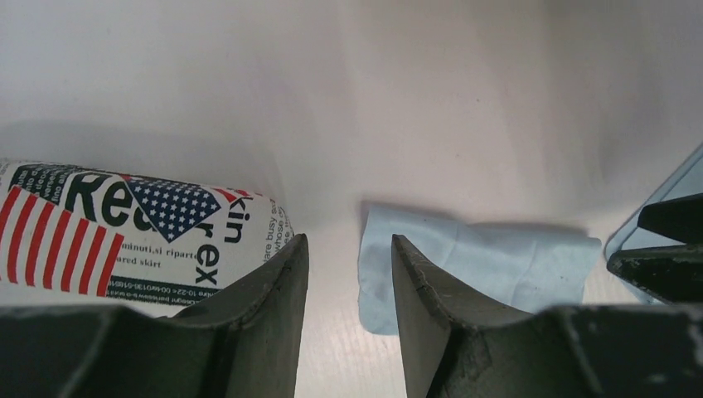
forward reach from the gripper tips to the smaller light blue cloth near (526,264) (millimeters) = 24
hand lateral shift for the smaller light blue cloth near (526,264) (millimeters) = right: 105
